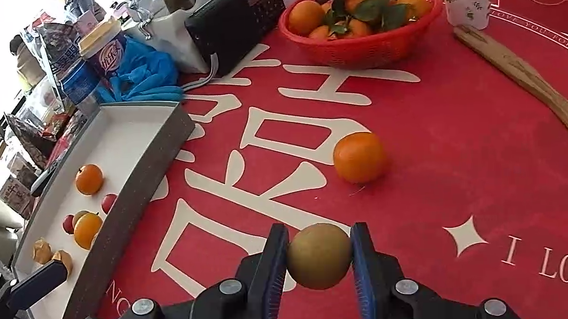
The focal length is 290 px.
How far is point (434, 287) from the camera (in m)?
0.142
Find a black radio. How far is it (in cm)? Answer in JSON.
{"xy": [241, 15], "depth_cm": 32.6}
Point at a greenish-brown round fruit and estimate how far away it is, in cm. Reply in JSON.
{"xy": [319, 261], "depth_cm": 10.2}
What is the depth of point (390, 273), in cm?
8.6
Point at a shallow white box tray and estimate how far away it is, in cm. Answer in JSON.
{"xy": [127, 136], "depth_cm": 32.1}
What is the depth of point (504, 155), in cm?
17.8
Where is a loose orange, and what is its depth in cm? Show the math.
Location: (359, 157)
Endpoints: (334, 167), (385, 148)
Span in the image = √((385 − 334)² + (167 − 148)²) = 54 px
True span ≈ 3.4 cm
Distance from the camera = focal length × true span / span in the image = 290 × 3.4 / 54 = 18.3 cm
